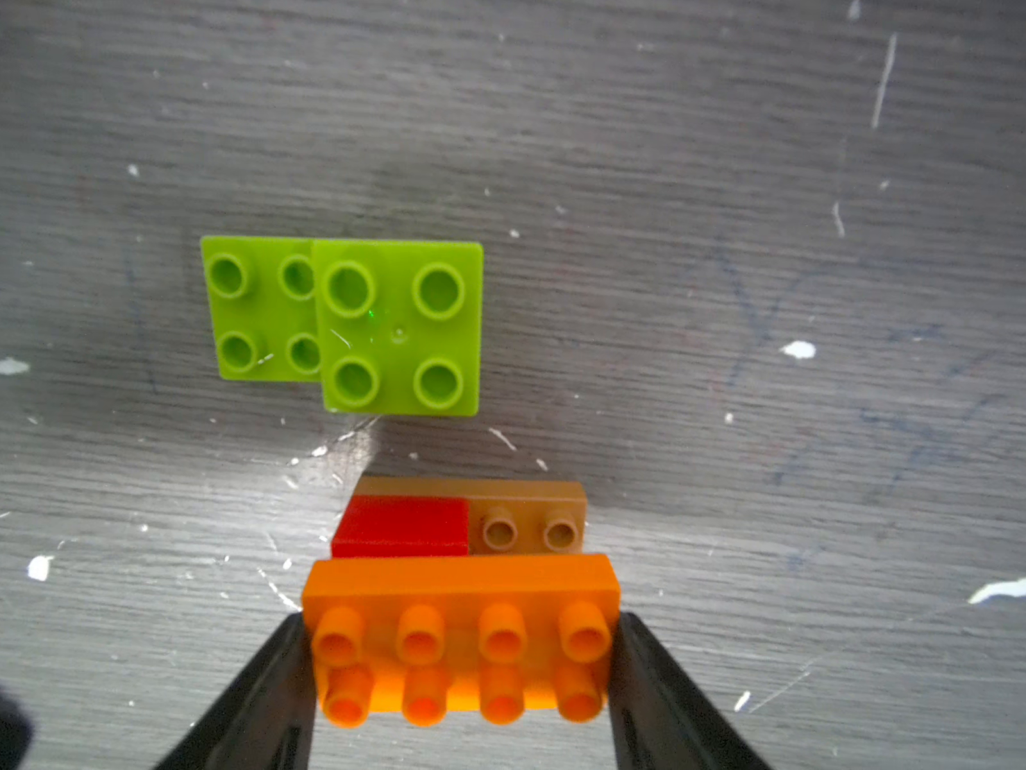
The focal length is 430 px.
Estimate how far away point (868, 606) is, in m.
0.13
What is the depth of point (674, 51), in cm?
9.0
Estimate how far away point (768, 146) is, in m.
0.09
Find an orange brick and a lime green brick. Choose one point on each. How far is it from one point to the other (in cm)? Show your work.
Orange brick: pixel (456, 632), depth: about 8.3 cm
Lime green brick: pixel (400, 295), depth: about 7.7 cm
Gap in the image plane: about 6.0 cm
Depth gap = 8.3 - 7.7 = 0.6 cm
Distance = sqrt(gap in the image plane^2 + depth gap^2) = sqrt(6.0^2 + 0.6^2) = 6.0 cm
